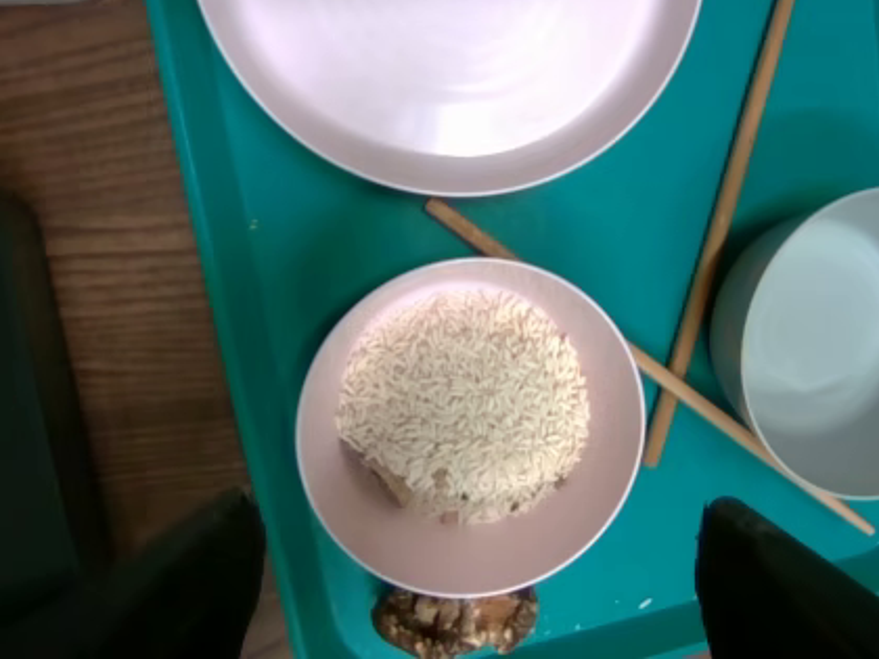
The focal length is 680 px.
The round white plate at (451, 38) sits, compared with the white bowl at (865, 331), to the left in the photo.
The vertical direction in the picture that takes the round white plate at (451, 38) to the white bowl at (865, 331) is down.
